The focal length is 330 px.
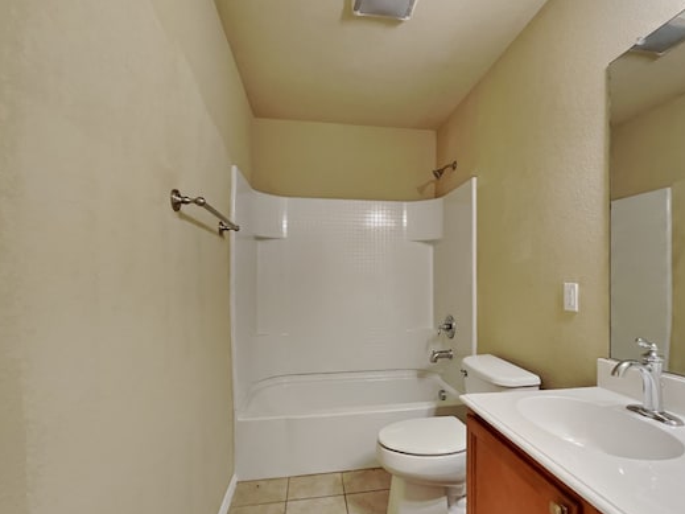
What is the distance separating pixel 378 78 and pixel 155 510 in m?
2.32

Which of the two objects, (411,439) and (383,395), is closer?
(411,439)

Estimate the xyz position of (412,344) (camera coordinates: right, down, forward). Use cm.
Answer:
(60, 74, 276)

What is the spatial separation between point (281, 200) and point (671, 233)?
7.62ft

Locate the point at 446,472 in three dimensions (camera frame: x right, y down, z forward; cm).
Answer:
(46, 94, 139)

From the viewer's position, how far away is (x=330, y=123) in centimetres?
286

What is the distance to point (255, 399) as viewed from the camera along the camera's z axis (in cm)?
235

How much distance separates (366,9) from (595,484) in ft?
6.09

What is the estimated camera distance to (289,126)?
2.83m

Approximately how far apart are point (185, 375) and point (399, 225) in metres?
2.03

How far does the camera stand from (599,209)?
46.8 inches

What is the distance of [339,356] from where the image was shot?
8.87 ft

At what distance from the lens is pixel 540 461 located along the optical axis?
0.68m

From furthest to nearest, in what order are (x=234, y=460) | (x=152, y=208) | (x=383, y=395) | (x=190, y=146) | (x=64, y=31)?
(x=383, y=395)
(x=234, y=460)
(x=190, y=146)
(x=152, y=208)
(x=64, y=31)

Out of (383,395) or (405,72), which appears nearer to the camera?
(405,72)

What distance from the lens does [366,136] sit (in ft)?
9.52

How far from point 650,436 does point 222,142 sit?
203cm

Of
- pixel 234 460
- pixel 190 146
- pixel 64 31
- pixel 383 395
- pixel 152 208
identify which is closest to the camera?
pixel 64 31

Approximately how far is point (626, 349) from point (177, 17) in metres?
1.87

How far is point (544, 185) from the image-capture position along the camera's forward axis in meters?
1.46

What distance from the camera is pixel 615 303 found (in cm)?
111

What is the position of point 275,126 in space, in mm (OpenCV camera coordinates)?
(-532, -1050, 2821)

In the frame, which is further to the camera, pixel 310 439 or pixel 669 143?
pixel 310 439
